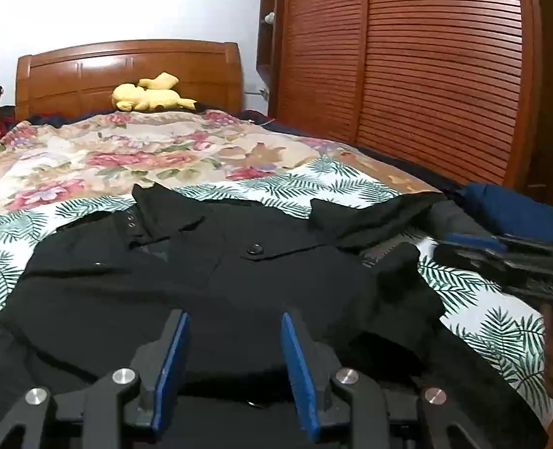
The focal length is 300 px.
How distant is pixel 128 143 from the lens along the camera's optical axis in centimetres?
108.1

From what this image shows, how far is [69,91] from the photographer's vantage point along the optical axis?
1.33m

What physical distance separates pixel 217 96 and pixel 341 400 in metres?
1.99

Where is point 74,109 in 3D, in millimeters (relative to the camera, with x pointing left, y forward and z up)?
(1138, 1369, 693)

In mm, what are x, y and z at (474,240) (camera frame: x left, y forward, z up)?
(-173, 221, -11)

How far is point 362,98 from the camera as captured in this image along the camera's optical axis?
1121 millimetres

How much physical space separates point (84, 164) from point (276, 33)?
1333mm

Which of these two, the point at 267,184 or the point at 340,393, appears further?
the point at 267,184

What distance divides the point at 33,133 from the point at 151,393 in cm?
160.3

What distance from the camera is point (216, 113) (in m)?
1.63

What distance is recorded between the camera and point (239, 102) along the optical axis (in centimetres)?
192.8

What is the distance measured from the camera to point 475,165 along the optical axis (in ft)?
2.48

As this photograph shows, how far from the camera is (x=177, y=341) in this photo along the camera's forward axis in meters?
0.09

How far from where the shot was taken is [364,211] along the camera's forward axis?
0.47m

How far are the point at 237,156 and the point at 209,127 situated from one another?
23.93 inches

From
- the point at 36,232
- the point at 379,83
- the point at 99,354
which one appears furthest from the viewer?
the point at 379,83

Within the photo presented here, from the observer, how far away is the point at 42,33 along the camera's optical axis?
3.751 feet

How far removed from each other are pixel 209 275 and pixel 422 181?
24.41 inches

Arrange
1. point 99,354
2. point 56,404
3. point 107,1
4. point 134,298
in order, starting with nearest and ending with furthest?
point 56,404 → point 99,354 → point 134,298 → point 107,1

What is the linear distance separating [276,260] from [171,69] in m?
1.70

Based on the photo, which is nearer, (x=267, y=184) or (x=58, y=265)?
(x=58, y=265)

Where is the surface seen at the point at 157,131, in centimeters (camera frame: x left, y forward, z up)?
(54.1, 128.1, 44.2)

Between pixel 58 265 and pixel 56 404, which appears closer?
pixel 56 404
